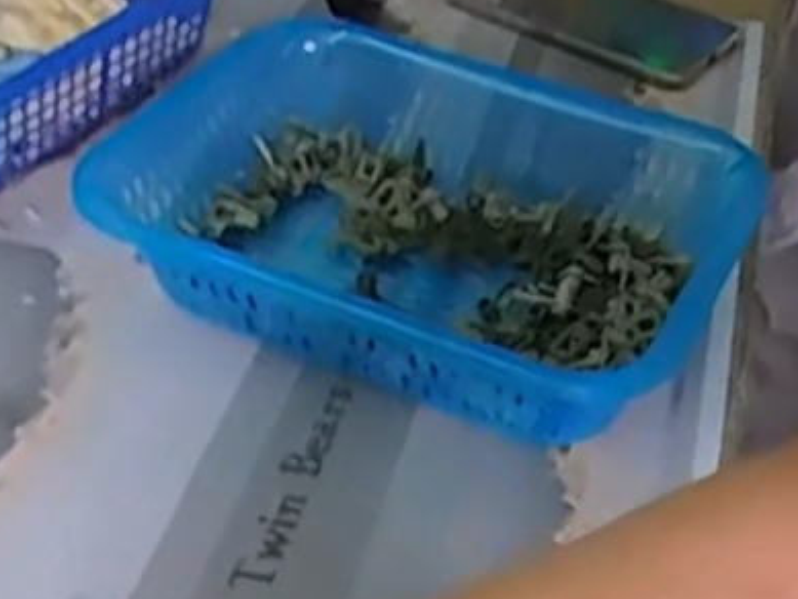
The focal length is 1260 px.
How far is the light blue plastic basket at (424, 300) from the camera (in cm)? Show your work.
Opposite edges: (142, 107), (711, 318)
Physical size ≈ 26.1 cm
Apparent size = √((711 − 142)² + (318 − 107)²) = 607 px
Depth = focal length × physical size ÷ apparent size = 1260 × 26.1 ÷ 607 = 54.2 cm
